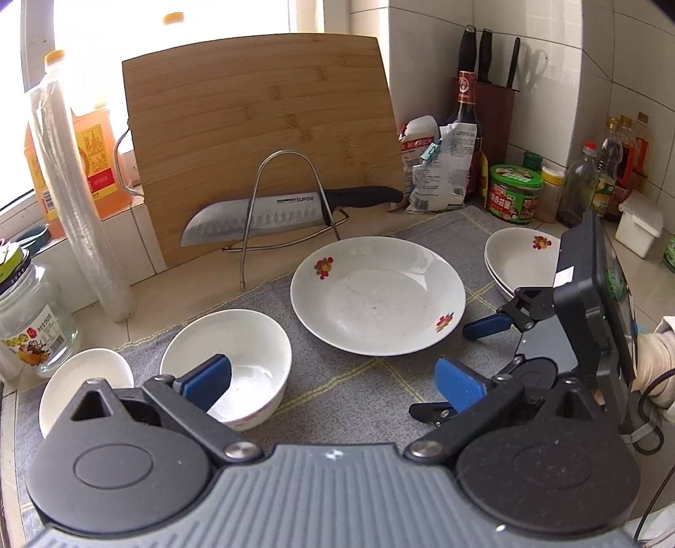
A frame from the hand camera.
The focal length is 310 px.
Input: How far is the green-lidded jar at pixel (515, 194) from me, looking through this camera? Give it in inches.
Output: Around 17.7 in
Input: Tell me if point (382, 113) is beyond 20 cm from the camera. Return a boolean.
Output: True
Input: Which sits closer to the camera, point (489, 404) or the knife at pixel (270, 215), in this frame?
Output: Point (489, 404)
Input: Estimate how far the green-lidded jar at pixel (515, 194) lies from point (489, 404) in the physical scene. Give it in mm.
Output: Around 488 mm
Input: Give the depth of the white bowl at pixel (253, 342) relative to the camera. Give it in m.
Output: Around 0.269 m
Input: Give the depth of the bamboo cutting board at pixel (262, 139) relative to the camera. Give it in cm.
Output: Around 33.1 cm
